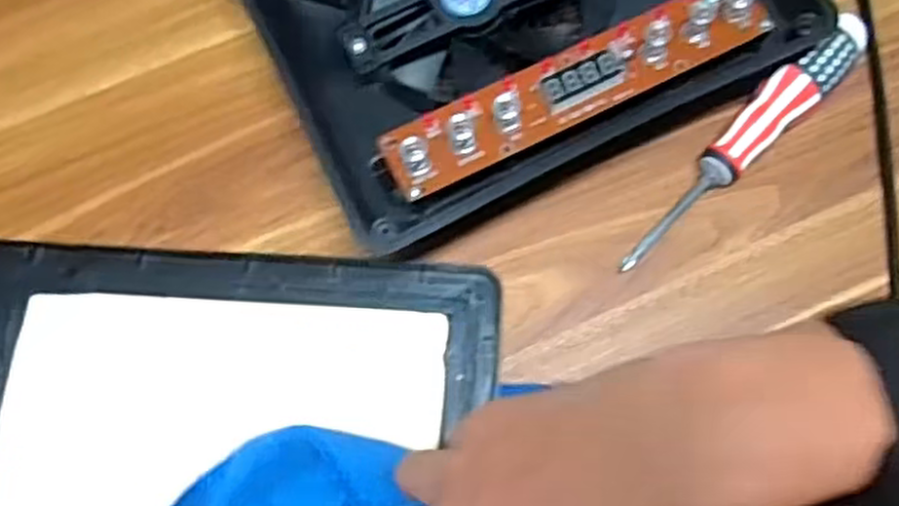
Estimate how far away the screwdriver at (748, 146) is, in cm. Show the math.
Edges: (621, 263), (867, 37)
Actual span parallel to the image plane ≈ 18.3 cm
Span in the image = √((867 − 621)² + (263 − 37)²) = 334 px
Focal length ≈ 750 px
Distance = focal length × actual span / span in the image = 750 × 18.3 / 334 = 41.1 cm
